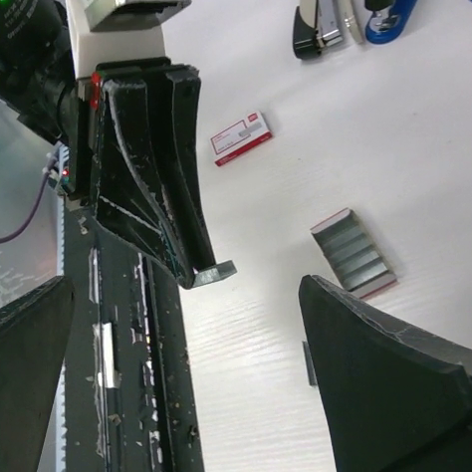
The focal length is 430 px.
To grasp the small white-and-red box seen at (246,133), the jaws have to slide right.
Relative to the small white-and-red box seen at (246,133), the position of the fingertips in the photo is lower.
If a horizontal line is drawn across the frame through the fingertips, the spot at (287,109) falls above it.
